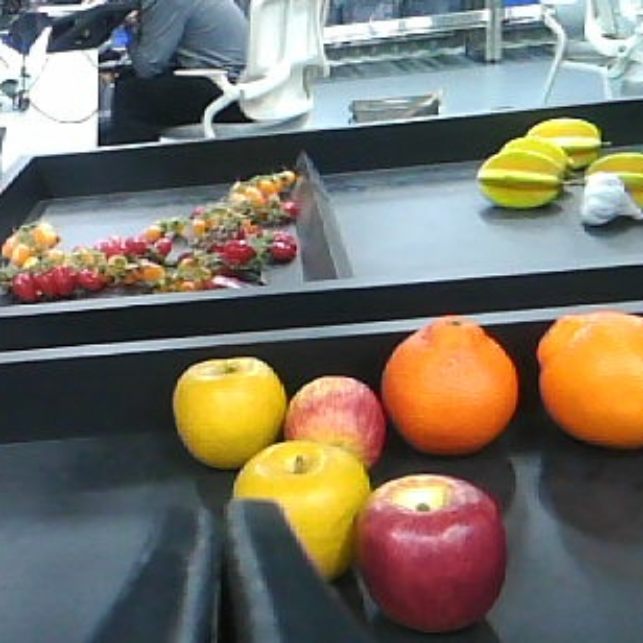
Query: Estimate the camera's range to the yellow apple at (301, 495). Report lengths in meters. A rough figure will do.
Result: 0.58 meters
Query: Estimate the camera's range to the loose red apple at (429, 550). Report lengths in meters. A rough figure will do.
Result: 0.53 meters
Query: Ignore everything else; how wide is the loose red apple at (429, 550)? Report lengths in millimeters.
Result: 77 millimeters
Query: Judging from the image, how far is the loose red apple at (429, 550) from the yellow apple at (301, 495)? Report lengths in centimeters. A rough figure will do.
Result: 8 centimeters
